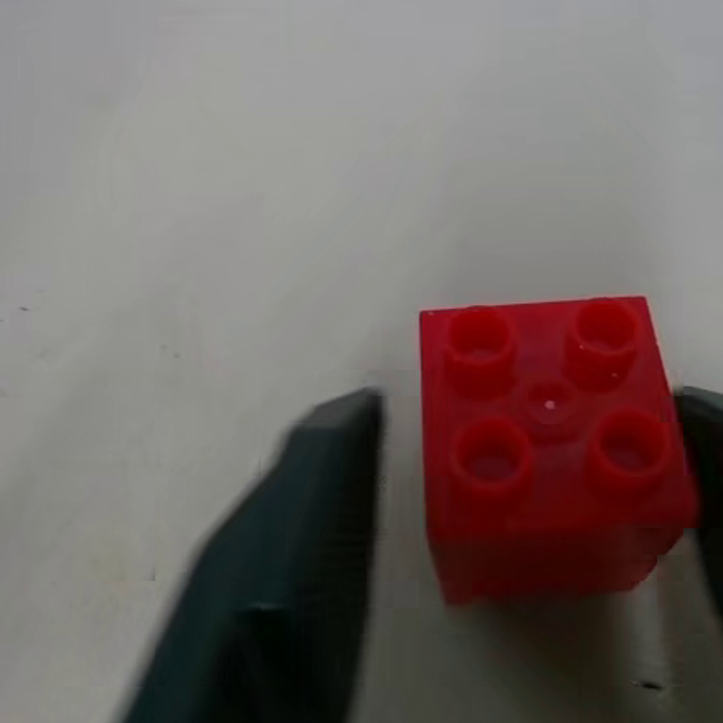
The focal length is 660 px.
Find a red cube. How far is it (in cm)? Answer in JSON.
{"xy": [562, 491], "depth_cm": 7.7}
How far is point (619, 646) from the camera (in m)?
0.09
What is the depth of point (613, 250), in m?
0.13
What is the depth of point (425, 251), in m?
0.13
